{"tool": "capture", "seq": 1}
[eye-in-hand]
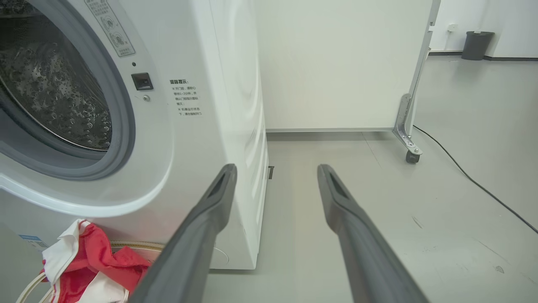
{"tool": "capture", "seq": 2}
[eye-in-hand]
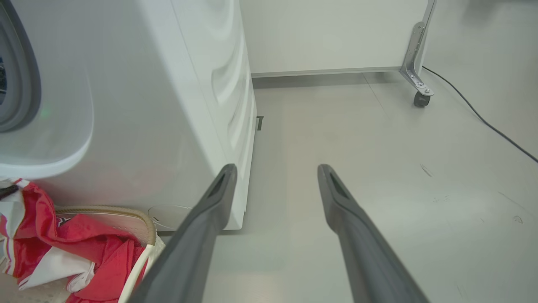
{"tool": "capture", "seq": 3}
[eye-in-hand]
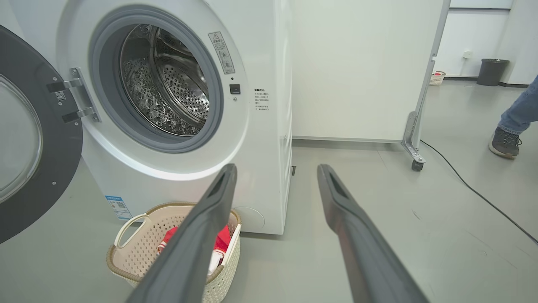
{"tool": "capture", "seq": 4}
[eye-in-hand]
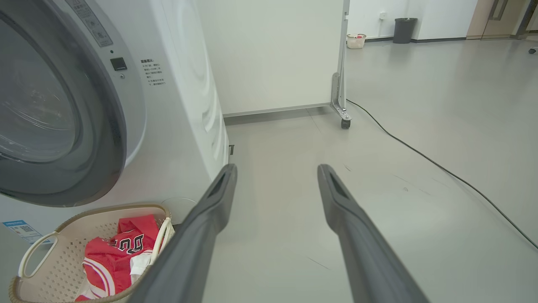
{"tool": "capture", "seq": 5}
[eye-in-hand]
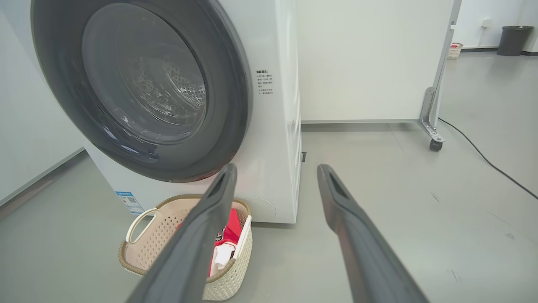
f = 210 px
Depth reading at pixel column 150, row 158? approximately 0.519 meters
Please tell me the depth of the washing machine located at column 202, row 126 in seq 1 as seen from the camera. approximately 0.271 meters
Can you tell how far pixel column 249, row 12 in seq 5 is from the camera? approximately 0.330 meters
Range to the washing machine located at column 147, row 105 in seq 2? approximately 0.223 meters
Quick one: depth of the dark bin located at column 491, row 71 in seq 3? approximately 2.387 meters
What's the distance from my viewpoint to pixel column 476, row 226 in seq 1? approximately 0.556 meters
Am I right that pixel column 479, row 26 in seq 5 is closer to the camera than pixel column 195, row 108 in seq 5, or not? no
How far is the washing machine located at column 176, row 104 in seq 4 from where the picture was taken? approximately 0.395 meters
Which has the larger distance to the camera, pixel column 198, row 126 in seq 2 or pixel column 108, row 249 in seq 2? pixel column 108, row 249 in seq 2
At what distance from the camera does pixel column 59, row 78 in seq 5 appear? approximately 0.436 meters
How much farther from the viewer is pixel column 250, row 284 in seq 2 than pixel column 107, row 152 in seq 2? approximately 0.116 meters
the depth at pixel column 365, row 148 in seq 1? approximately 0.930 meters
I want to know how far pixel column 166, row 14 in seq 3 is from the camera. approximately 0.389 meters
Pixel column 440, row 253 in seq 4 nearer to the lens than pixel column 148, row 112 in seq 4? no
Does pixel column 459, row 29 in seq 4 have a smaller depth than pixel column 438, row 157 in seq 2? no
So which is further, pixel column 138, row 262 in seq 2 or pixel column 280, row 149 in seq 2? pixel column 280, row 149 in seq 2
